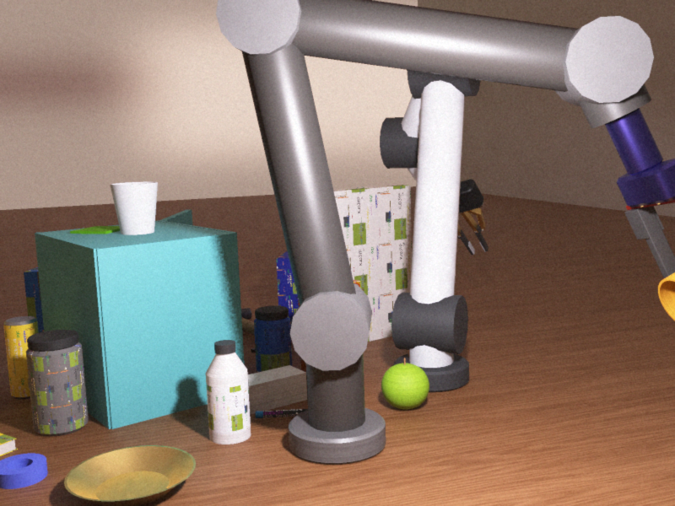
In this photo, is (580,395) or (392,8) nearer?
(392,8)

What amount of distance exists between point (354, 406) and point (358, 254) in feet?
1.83

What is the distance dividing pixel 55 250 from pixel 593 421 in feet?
2.90

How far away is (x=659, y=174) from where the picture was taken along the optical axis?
0.91 m

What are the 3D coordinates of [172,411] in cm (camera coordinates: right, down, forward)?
(-26.0, 24.9, 118.6)

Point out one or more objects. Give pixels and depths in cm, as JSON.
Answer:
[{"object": "tile", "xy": [97, 229], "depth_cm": 130.1}, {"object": "cup", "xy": [135, 207], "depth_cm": 123.6}, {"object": "block", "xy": [276, 388], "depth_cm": 119.0}, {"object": "bottle", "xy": [228, 395], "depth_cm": 104.6}]

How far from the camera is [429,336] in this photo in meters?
1.24

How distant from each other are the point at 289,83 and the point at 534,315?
3.314 feet

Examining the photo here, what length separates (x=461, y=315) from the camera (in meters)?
1.26

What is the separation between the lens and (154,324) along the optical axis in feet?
3.78

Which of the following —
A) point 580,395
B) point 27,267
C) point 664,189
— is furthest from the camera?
point 27,267

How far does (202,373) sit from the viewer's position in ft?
3.98

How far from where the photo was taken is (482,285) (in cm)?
209.7

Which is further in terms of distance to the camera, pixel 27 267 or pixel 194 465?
pixel 27 267

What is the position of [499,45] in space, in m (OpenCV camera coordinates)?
(0.196, -0.252, 0.912)

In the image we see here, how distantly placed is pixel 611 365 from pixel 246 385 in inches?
26.74

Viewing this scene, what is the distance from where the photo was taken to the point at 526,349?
146.5 cm

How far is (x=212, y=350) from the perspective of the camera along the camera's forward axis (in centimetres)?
121.8
